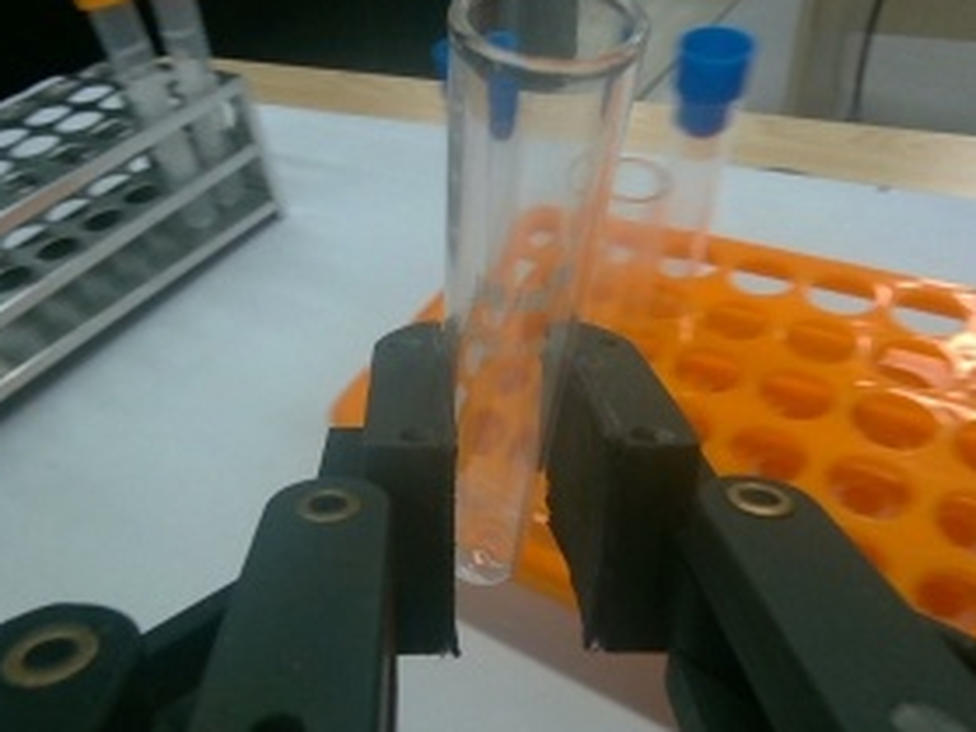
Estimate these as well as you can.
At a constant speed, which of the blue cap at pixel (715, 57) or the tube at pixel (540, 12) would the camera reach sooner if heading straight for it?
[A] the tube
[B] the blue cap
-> A
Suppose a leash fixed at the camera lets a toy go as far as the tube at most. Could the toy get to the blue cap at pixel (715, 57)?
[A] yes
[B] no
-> B
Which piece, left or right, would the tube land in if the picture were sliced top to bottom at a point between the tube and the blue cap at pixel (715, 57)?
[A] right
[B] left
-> B
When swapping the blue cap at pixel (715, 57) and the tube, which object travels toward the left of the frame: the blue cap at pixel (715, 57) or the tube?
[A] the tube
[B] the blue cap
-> B
